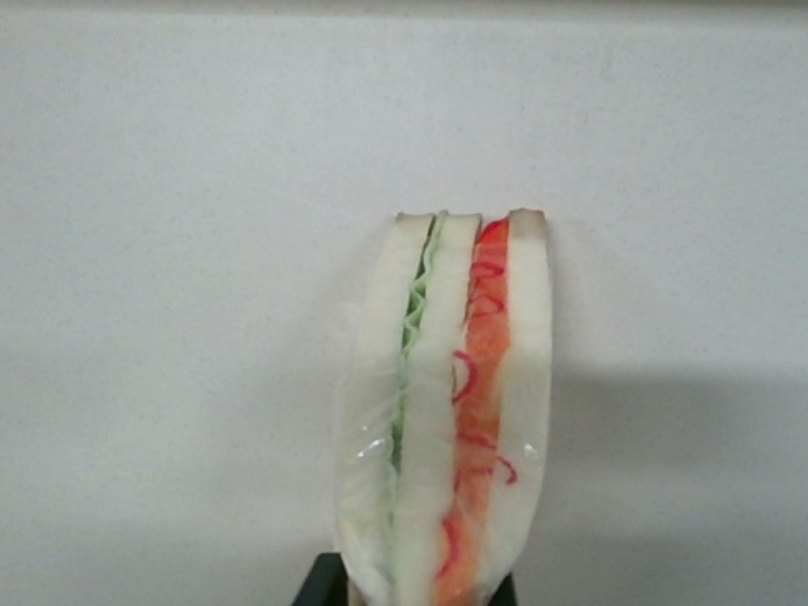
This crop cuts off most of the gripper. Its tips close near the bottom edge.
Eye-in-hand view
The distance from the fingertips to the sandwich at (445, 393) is 55 mm.
